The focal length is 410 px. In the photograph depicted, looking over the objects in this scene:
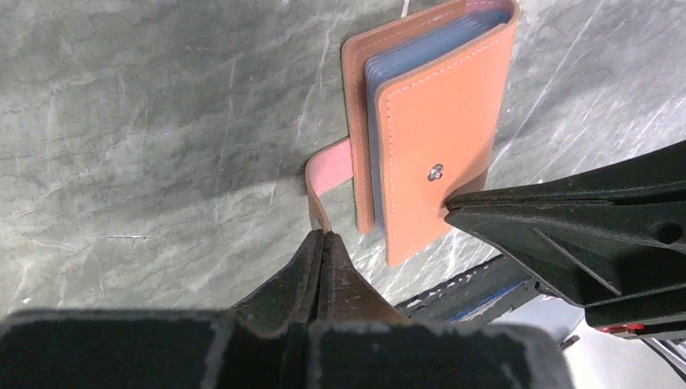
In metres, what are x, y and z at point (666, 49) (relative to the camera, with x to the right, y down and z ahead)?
(0.241, -0.108, 0.303)

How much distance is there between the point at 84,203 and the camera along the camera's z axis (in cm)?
12.7

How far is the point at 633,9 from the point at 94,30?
0.282 metres

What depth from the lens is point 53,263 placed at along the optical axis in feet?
0.436

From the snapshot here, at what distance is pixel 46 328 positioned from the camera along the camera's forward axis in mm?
33

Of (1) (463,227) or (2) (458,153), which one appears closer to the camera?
(2) (458,153)

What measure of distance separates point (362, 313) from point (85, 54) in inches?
3.70

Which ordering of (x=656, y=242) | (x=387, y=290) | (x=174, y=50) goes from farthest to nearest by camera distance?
(x=387, y=290) > (x=656, y=242) > (x=174, y=50)

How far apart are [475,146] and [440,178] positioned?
0.82 inches

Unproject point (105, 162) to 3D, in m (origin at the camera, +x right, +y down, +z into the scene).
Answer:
(-0.071, -0.009, 0.123)

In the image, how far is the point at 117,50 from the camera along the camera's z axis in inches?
4.24

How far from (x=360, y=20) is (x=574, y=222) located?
113mm

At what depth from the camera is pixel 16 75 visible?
9.9cm

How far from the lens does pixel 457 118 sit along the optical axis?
0.518 feet

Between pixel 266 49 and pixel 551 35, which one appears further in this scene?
pixel 551 35

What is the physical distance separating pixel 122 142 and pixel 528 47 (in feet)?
0.622

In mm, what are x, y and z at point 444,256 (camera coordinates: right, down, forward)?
(73, 44, 295)

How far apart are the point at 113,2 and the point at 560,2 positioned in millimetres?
197

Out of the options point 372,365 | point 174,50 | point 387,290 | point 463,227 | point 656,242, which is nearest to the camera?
point 372,365

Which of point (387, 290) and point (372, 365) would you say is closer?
point (372, 365)

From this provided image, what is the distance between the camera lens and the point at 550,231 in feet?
0.571

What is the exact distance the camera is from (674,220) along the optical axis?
0.470ft

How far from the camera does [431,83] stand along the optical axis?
0.449ft
